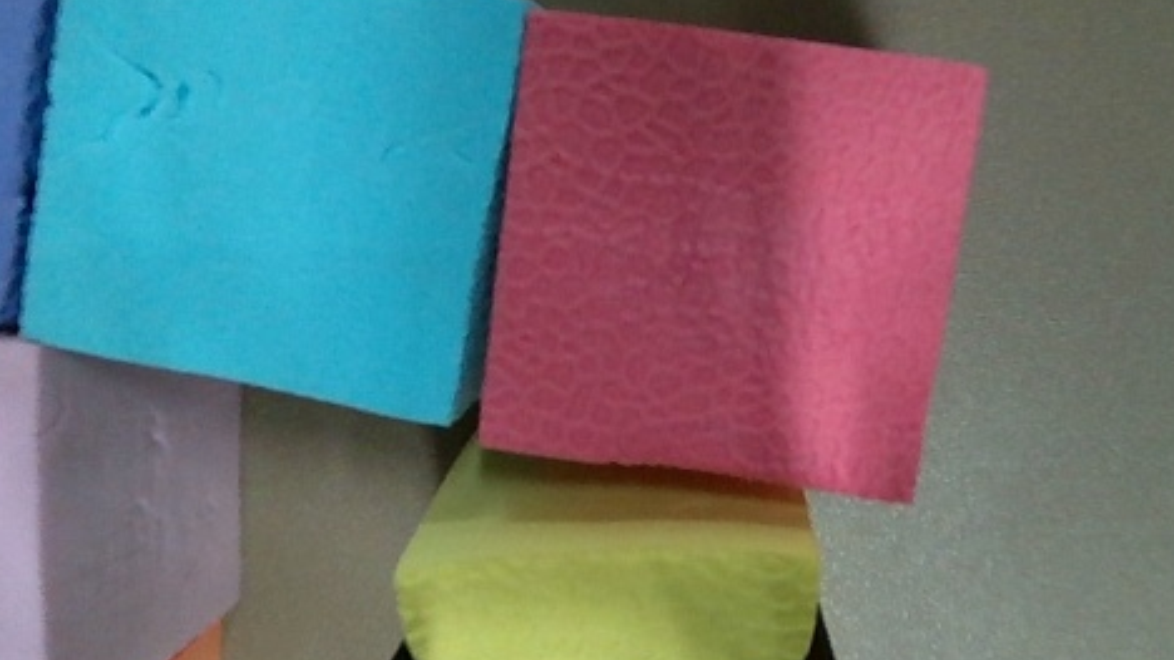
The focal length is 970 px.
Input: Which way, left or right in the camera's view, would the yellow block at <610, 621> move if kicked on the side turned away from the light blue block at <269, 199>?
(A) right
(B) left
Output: B
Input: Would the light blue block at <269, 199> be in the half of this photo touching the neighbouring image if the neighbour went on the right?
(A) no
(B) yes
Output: A
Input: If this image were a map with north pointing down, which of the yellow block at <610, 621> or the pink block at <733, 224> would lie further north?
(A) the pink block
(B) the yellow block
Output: B
